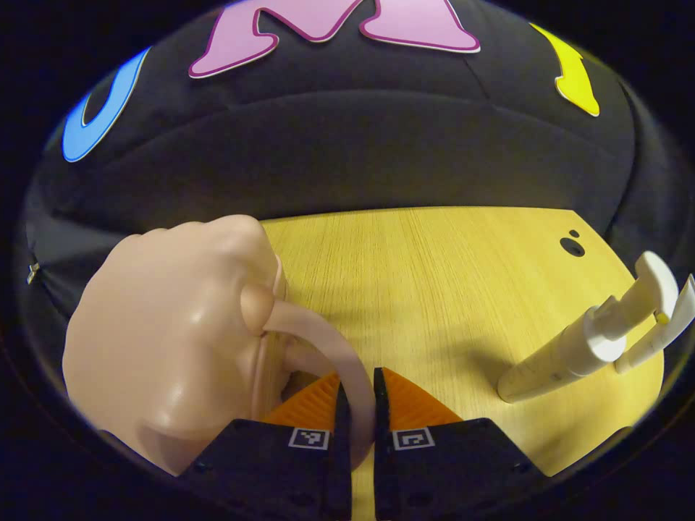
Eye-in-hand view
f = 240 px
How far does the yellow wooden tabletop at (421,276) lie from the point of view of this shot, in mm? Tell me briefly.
It's 290mm away.

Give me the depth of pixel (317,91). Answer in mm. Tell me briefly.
Close to 205mm.

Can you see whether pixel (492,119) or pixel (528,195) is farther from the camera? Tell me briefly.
Pixel (528,195) lies farther out.

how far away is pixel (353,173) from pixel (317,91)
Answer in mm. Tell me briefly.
I'd say 142mm.

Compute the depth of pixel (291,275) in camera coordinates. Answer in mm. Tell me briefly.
I'd say 316mm.

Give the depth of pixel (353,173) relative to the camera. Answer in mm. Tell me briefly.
That's 302mm.

